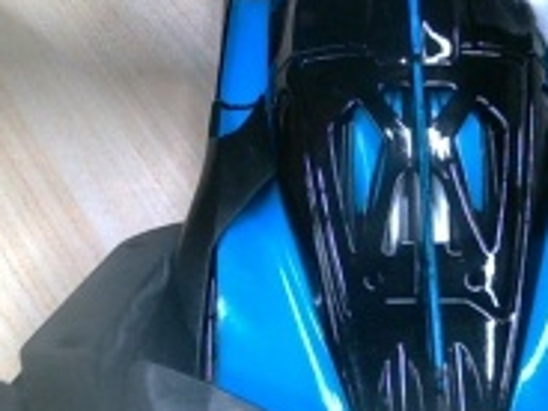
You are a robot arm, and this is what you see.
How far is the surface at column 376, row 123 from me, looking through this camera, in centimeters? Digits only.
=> 8.7
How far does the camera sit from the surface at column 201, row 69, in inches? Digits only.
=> 5.5
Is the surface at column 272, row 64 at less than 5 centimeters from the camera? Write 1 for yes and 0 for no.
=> 0
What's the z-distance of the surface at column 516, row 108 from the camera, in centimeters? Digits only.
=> 8.7
